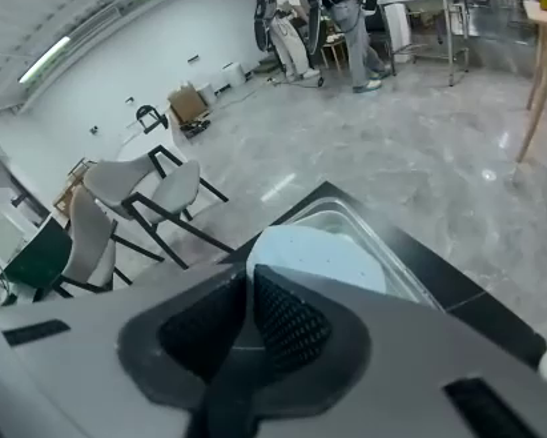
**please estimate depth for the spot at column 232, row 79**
Estimated at 363.5 centimetres.

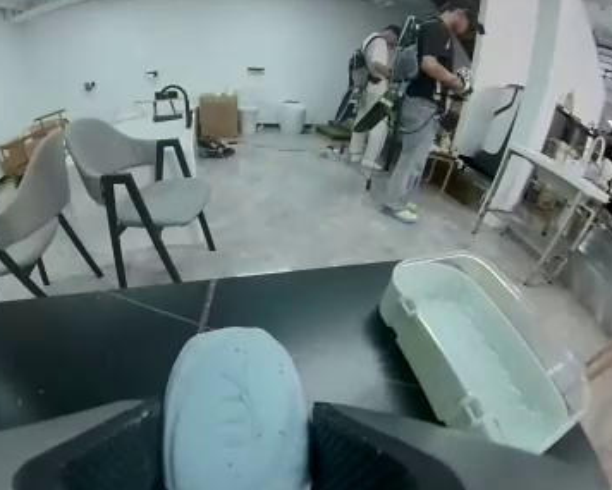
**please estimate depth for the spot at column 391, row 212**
Estimated at 214.5 centimetres.

